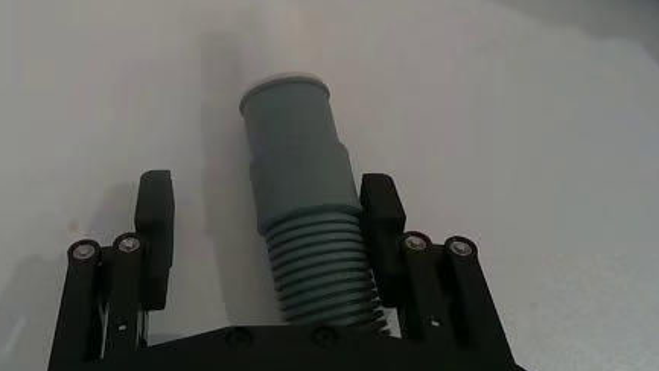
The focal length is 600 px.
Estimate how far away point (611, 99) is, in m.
0.195
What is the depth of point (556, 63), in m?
0.198
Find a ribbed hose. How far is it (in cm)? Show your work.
Location: (326, 288)
Edges: (277, 290), (367, 266)
Span in pixels = √((367 - 277)² + (290 - 266)²) = 93 px
True span ≈ 2.1 cm
Depth = focal length × true span / span in pixels = 600 × 2.1 / 93 = 13.5 cm
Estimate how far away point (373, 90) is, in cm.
17.8
